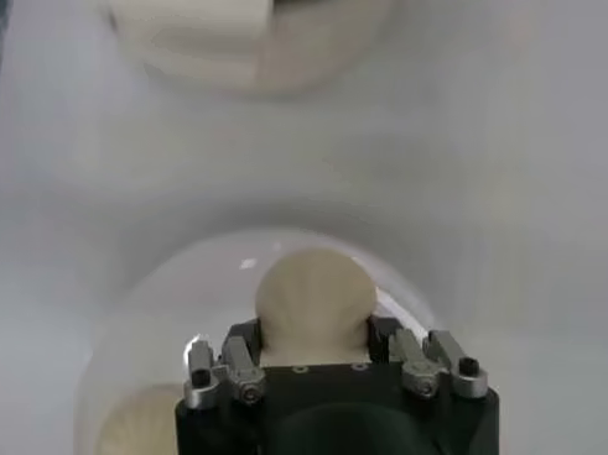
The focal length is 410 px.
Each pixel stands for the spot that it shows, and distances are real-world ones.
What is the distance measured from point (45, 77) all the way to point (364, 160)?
28.7cm

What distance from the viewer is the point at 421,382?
14.6 cm

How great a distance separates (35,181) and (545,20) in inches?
19.48

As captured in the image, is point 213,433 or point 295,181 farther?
point 295,181

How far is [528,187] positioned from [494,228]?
0.052 meters

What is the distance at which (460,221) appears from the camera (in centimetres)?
37.6

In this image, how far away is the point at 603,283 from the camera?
0.384 m

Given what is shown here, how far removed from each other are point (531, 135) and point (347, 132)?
0.178m

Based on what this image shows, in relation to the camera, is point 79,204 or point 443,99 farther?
point 443,99

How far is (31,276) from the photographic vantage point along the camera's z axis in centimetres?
32.6

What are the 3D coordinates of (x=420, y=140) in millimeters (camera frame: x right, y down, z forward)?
(108, -81, 381)

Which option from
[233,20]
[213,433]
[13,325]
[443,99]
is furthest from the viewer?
[443,99]

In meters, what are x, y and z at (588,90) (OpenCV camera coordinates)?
(0.277, -0.133, 0.401)

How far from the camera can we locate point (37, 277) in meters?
0.327

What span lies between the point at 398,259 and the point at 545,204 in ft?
0.501

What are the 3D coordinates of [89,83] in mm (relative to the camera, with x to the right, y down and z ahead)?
(-186, -125, 350)

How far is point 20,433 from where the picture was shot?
31.3 cm

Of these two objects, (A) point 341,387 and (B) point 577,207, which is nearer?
(A) point 341,387

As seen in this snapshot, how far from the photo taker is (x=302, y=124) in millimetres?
370

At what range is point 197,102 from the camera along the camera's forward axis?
36.0 cm

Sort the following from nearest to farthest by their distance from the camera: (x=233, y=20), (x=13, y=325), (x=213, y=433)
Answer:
(x=213, y=433)
(x=233, y=20)
(x=13, y=325)

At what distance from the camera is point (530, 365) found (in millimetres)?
370

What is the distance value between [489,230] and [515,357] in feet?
0.386
